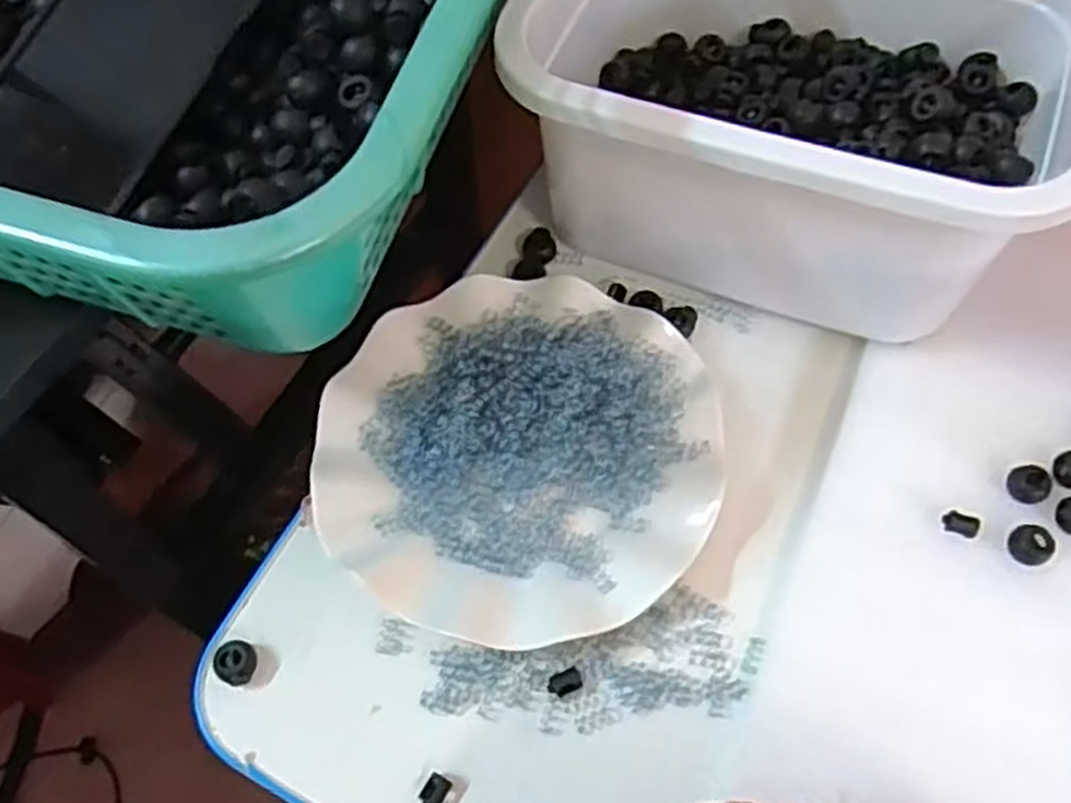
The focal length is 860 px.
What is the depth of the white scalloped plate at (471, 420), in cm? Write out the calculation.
Endpoints: (309, 468), (723, 468)
Physical span ≈ 19.1 cm
Apparent span = 723 − 309 = 414 px
Distance from the camera = focal length × physical span ÷ apparent span = 860 × 19.1 ÷ 414 = 39.7 cm
